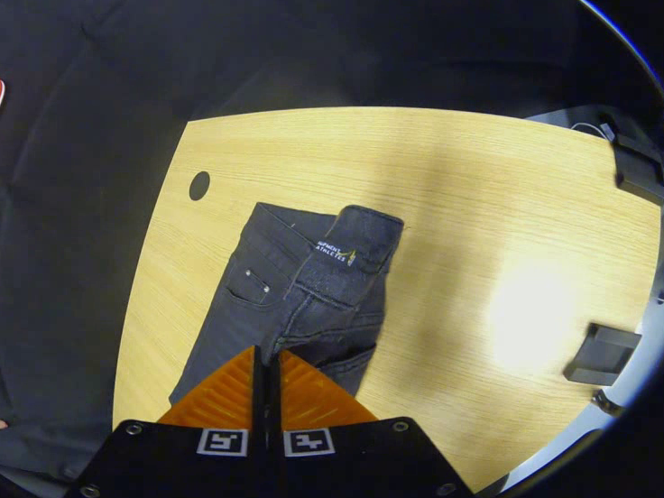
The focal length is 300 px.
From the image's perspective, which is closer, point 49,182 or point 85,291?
point 49,182

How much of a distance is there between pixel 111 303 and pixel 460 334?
0.627m

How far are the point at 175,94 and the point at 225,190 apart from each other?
304mm

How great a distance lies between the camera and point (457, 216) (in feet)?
0.809

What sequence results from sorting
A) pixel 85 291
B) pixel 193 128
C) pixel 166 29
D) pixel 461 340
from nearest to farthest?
pixel 461 340 < pixel 166 29 < pixel 85 291 < pixel 193 128

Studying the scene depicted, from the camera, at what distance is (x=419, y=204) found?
267 millimetres

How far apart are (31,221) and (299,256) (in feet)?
1.481

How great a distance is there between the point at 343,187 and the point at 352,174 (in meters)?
0.019

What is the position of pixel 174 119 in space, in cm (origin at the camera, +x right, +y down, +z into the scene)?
(-31.3, -30.8, 48.0)

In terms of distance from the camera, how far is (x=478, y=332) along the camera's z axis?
0.718 feet

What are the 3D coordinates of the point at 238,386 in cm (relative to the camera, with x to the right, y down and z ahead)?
(-3.4, 6.4, 10.1)

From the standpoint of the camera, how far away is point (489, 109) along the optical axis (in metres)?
0.755

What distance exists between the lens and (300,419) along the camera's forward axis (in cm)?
8.3

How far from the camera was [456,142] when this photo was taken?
0.832 ft

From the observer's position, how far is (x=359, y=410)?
0.302 ft

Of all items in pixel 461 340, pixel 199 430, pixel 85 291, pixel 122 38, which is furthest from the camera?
pixel 85 291

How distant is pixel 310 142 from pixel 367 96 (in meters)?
0.575

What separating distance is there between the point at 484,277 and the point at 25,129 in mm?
635

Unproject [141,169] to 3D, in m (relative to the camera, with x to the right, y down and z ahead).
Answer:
(-0.365, -0.177, 0.456)

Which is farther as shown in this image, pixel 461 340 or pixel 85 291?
pixel 85 291

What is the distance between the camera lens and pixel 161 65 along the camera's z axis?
1.248 ft

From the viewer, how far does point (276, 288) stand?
31.8cm

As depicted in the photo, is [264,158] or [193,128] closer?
[264,158]
